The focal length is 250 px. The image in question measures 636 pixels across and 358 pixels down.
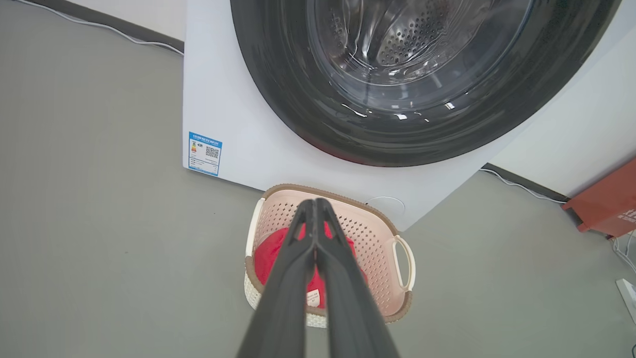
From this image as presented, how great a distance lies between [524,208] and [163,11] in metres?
1.664

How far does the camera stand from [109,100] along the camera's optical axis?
26.34 inches

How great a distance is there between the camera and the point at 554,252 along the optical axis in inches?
36.90

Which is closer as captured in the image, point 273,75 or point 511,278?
point 273,75

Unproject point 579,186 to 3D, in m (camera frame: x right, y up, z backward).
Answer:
(1.244, -0.037, -1.137)

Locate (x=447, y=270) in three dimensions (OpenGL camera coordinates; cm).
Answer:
(36.0, -25.4, -69.9)

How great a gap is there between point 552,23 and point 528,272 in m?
0.830

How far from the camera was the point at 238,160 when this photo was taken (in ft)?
1.805

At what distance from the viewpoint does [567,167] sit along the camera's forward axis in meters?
1.068

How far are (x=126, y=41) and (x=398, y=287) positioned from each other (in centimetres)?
120.7

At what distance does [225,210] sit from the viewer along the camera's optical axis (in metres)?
0.570

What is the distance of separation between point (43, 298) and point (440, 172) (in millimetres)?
727

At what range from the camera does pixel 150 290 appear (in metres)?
0.424

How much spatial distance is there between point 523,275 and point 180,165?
3.551 feet

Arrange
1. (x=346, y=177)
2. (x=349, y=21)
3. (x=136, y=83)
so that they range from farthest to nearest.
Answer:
(x=136, y=83)
(x=346, y=177)
(x=349, y=21)

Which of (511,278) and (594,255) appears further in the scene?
(594,255)

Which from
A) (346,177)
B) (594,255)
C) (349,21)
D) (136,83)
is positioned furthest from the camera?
(594,255)

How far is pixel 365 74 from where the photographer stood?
16.21 inches

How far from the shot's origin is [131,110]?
2.211ft

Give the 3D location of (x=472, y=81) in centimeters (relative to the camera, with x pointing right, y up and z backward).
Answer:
(23.9, 15.0, -37.4)

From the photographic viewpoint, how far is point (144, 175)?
55.9cm

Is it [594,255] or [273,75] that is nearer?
[273,75]

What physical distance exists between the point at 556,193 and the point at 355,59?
1384 mm
